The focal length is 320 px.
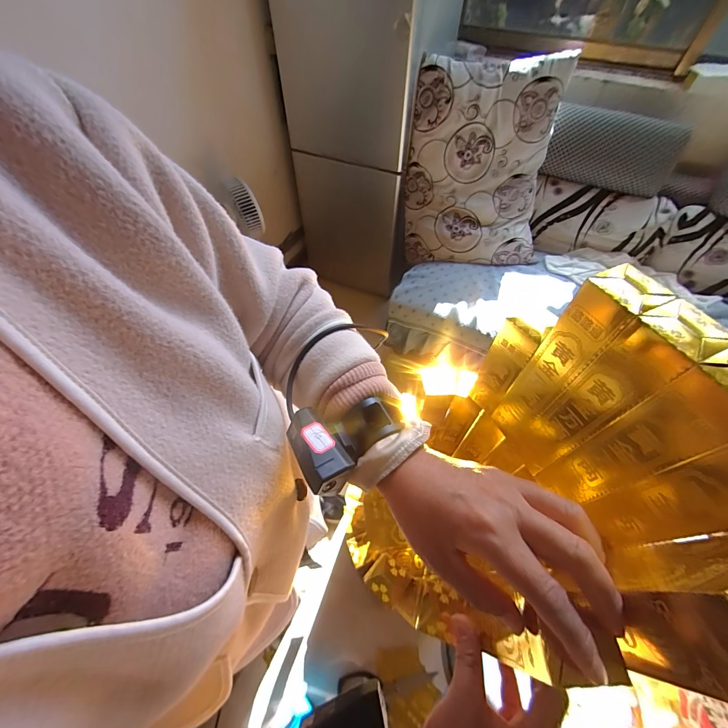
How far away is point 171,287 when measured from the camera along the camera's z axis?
0.190m

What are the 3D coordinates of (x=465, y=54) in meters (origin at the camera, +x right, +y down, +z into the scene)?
(0.468, -1.431, 1.476)

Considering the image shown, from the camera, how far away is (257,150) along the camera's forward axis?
165.4 centimetres

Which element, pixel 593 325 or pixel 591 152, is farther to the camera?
pixel 591 152

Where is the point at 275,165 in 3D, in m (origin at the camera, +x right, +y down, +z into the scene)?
(-0.459, -1.025, 1.652)

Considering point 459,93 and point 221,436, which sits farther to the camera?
point 459,93

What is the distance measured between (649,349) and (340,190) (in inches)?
63.84

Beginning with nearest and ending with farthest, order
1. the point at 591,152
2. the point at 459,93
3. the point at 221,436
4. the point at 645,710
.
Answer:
the point at 221,436
the point at 645,710
the point at 459,93
the point at 591,152

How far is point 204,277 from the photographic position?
0.676 ft

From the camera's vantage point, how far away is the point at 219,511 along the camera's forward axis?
0.209m

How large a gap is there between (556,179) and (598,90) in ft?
1.285

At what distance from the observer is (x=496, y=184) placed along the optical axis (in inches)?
51.07

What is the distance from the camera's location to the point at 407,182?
1.384 meters

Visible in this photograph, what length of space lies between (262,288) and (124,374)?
129 mm

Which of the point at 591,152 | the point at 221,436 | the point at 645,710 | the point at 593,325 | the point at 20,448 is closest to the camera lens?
the point at 20,448

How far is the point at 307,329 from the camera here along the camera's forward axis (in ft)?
1.002

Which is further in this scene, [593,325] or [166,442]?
[593,325]

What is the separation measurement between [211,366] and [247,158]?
1943 mm

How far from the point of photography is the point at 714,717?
463 mm

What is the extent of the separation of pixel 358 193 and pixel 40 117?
157.3 cm

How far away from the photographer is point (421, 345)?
4.621 feet

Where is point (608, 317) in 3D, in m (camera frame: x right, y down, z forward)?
(0.178, -0.034, 0.232)

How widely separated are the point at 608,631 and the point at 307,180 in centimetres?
181.2
